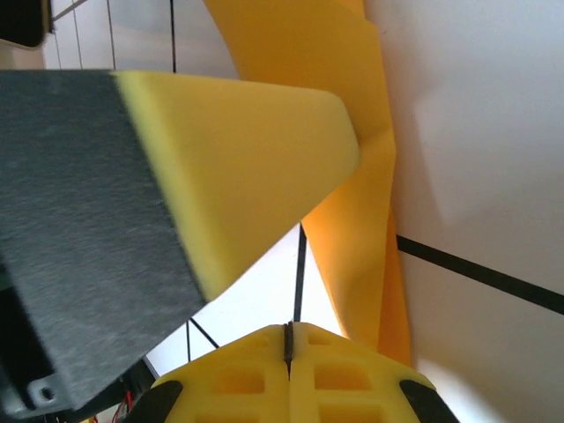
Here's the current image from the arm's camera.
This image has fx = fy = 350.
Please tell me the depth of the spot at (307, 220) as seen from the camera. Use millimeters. 110 mm
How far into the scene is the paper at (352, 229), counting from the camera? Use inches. 3.8 in
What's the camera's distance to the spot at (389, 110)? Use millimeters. 87 mm
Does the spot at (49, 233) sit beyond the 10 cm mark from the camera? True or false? false
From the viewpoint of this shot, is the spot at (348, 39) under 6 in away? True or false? true
